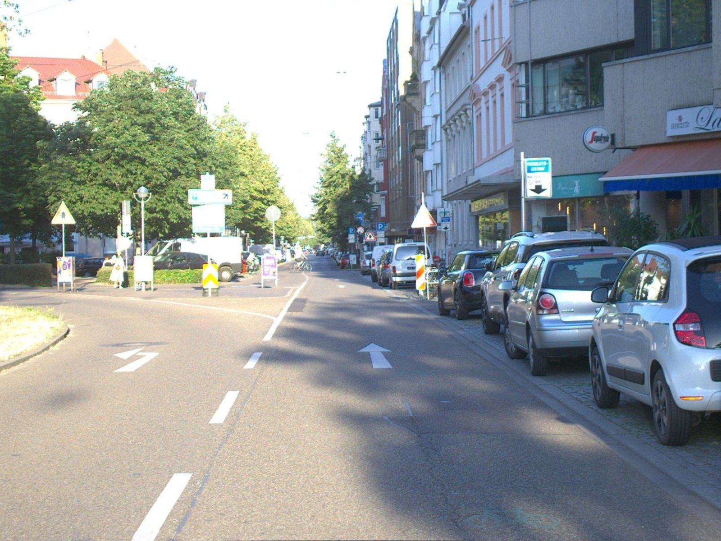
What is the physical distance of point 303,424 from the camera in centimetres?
1380

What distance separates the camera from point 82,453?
1187 centimetres

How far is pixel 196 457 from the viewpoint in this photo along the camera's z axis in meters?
11.7

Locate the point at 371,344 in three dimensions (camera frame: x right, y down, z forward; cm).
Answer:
(19, 120, 2530)

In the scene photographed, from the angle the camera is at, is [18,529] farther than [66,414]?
No

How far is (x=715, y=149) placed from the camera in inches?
1319

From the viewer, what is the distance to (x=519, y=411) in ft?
48.5

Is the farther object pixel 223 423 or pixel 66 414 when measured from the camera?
pixel 66 414

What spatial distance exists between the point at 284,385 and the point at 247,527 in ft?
29.0

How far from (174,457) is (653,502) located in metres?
3.78

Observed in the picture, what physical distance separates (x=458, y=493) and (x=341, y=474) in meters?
1.08

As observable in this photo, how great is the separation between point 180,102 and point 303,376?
6164cm

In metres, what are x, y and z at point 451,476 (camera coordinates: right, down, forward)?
(0.63, 1.42, 10.73)

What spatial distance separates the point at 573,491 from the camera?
398 inches

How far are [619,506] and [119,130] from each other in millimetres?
63796

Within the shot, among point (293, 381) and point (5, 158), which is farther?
point (5, 158)

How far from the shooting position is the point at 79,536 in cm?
842

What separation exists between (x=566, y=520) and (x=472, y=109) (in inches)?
2766

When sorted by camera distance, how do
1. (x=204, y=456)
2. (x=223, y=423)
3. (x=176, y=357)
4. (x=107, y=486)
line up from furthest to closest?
(x=176, y=357), (x=223, y=423), (x=204, y=456), (x=107, y=486)

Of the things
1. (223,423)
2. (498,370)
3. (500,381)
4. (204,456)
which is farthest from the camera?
(498,370)

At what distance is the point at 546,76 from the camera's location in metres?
52.8

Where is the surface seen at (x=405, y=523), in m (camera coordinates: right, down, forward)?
(0.25, 1.43, 8.79)

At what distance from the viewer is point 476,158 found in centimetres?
7636
